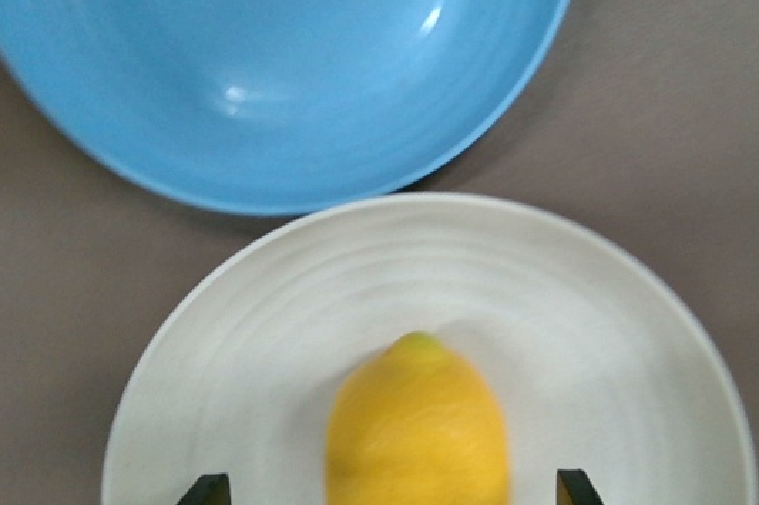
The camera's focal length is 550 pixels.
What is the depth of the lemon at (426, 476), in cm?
18.2
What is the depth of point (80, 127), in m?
0.174
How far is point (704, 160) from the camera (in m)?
0.205
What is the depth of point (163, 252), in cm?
20.6
